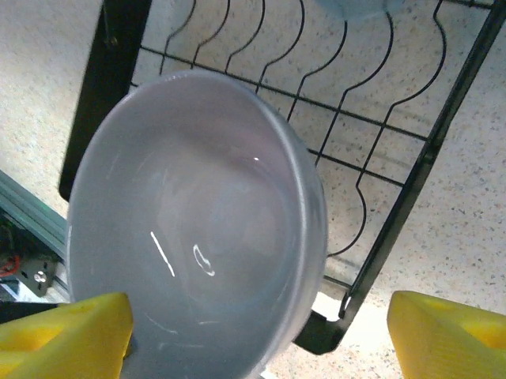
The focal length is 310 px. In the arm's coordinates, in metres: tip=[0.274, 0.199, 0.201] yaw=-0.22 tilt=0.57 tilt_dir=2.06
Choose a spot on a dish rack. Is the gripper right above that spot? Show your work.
Dish rack: pixel (120, 47)
Going straight down, the gripper lands at: (341, 224)
Gap right in the picture ≈ -0.187 m
Gap up in the picture ≈ 0.160 m
Picture right, in the arm's axes = (cos(yaw), sin(yaw)) = (cos(-0.22), sin(-0.22)) = (0.976, -0.218)
Picture up, in the arm's axes = (-sin(yaw), cos(yaw)) = (0.218, 0.976)
Move = gap right × picture right + gap up × picture up = -0.187 × (0.976, -0.218) + 0.160 × (0.218, 0.976) = (-0.148, 0.197) m
Goal = tip + move = (0.274, 0.199) + (-0.148, 0.197) = (0.126, 0.396) m
Length of the move = √((-0.148)² + 0.197²) = 0.246 m
Lined up (within 0.02 m)? 0.246 ≥ 0.02, so no
